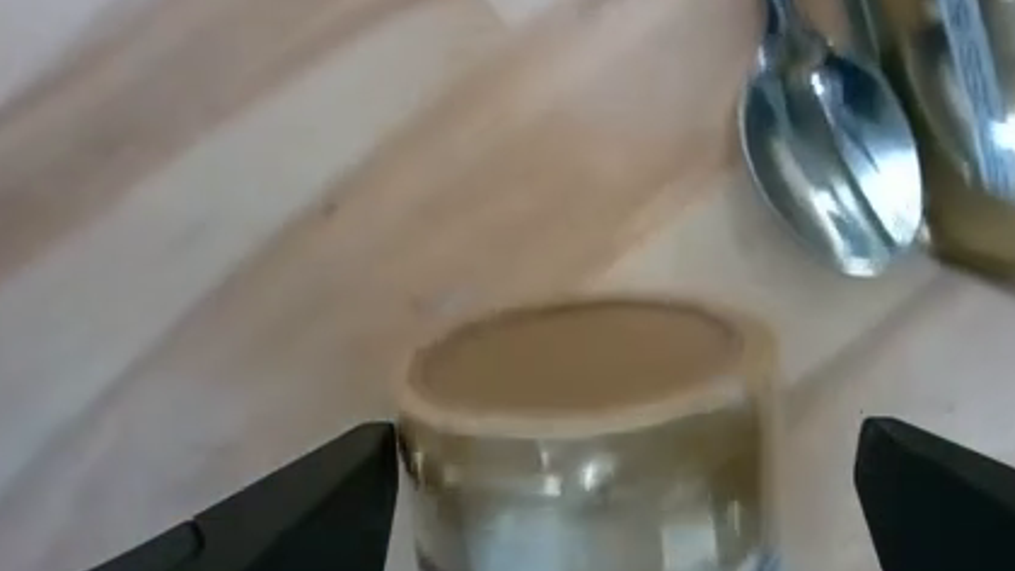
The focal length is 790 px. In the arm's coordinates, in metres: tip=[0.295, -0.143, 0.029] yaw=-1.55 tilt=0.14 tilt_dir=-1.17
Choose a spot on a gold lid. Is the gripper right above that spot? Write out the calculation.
Gold lid: pixel (590, 504)
Where the gripper would land: (632, 450)
Offset right in the picture ≈ -0.009 m
Offset up in the picture ≈ 0.001 m
Picture right, in the arm's axes = (cos(yaw), sin(yaw)) = (cos(-1.55), sin(-1.55)) = (0.021, -1.000)
Picture up, in the arm's axes = (-sin(yaw), cos(yaw)) = (1.000, 0.021)
Move = offset right × picture right + offset up × picture up = -0.009 × (0.021, -1.000) + 0.001 × (1.000, 0.021) = (0.001, 0.009) m
Goal = tip + move = (0.295, -0.143) + (0.001, 0.009) = (0.296, -0.134) m
Length of the move = √(0.001² + 0.009²) = 0.009 m
Lined up (within 0.02 m)? 0.009 < 0.02, so yes
